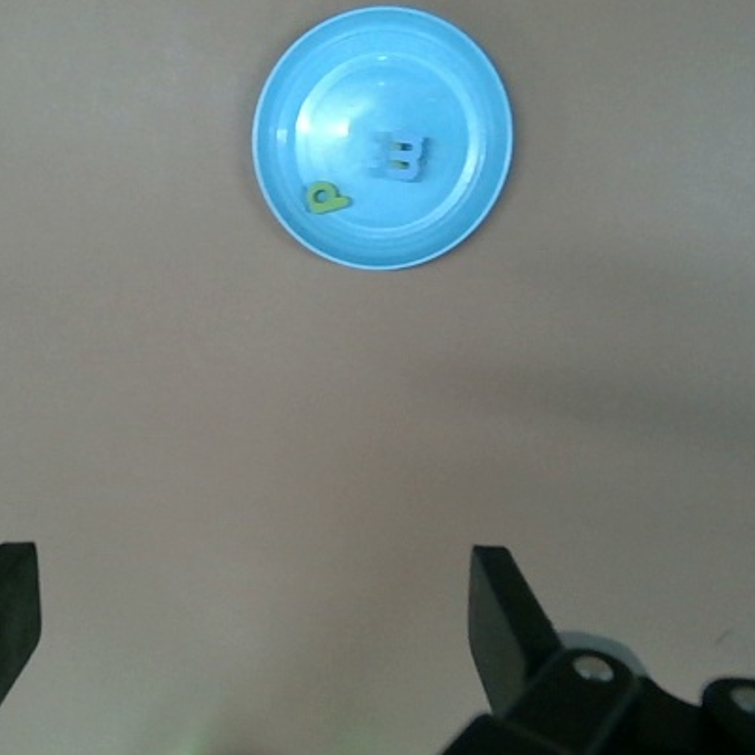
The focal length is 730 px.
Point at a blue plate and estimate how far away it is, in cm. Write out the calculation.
Position in the image: (452, 66)
Endpoints: (383, 6), (383, 270)
Apparent span = 270 − 6 = 264 px
True span ≈ 20.1 cm
Distance = focal length × true span / apparent span = 730 × 20.1 / 264 = 55.6 cm
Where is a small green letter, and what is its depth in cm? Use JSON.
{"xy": [328, 196], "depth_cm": 59.4}
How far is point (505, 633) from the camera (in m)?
0.122
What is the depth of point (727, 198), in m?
0.563
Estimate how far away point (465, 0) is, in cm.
56.1
